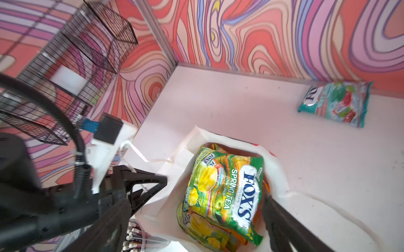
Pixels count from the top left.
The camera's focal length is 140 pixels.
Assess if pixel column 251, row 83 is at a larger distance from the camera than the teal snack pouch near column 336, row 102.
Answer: Yes.
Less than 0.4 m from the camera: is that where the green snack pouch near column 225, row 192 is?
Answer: Yes.
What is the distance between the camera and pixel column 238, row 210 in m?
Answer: Approximately 0.226 m.
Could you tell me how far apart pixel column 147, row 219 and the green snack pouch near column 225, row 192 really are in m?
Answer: Approximately 0.145 m.
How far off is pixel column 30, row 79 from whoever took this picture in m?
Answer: Approximately 0.373 m.
